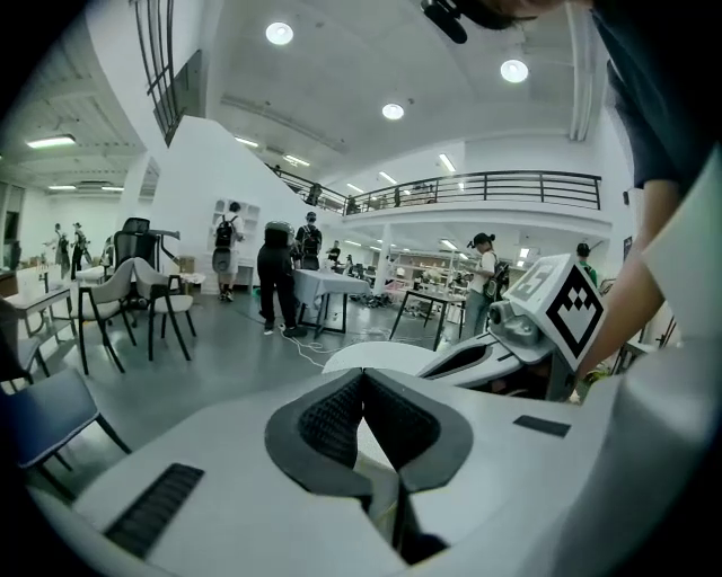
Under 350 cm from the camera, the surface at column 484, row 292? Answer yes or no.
yes

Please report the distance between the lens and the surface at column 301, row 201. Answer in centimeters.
It's roughly 416.1 cm from the lens.

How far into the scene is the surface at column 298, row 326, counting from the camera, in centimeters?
The camera is 224.9 cm from the surface at column 298, row 326.

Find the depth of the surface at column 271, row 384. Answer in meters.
The surface at column 271, row 384 sits about 1.115 m away.

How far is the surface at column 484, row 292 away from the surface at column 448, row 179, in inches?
Close to 171.4 in.

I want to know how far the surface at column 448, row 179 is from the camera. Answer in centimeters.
Depth: 432.4 cm.

